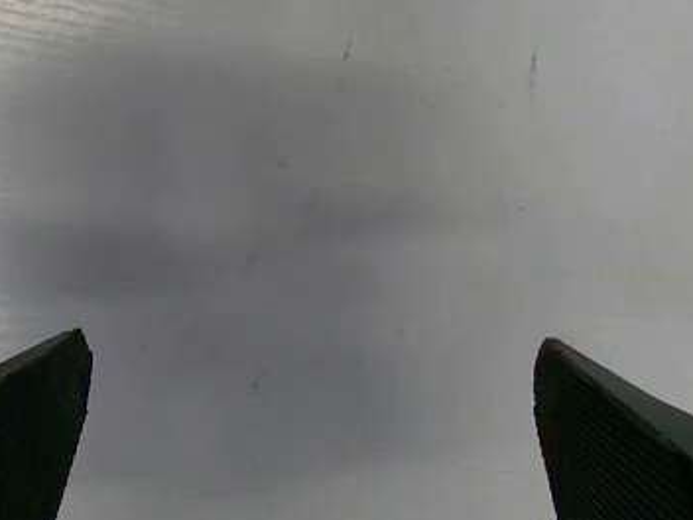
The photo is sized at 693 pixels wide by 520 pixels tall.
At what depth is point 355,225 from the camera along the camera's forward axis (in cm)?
24.2

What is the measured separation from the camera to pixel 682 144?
0.908 ft

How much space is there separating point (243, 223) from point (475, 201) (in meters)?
0.078

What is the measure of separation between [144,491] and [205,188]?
0.319 feet

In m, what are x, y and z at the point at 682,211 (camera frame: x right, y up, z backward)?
(0.123, 0.018, -0.284)

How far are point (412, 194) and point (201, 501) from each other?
11.9cm

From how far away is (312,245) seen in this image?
9.40 inches

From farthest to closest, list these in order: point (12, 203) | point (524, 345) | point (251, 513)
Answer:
point (524, 345), point (251, 513), point (12, 203)

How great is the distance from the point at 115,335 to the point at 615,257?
17.5cm

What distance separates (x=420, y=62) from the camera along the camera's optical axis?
23.6cm

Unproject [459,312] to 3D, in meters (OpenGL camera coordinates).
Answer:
(0.038, -0.018, -0.262)

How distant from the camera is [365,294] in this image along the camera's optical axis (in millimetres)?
249

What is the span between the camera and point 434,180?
9.75 inches

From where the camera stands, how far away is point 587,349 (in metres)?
0.284

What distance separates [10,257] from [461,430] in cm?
16.0

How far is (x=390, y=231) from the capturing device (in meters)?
0.247

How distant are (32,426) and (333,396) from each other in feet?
0.464

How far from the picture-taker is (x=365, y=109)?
0.234m

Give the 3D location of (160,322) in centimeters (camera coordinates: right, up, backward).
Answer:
(-5.5, -1.8, -22.9)

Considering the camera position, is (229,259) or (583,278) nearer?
(229,259)

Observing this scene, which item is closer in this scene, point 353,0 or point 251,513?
point 353,0

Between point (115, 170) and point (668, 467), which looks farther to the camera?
point (115, 170)

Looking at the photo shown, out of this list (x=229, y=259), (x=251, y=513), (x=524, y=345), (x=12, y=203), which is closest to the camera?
(x=12, y=203)
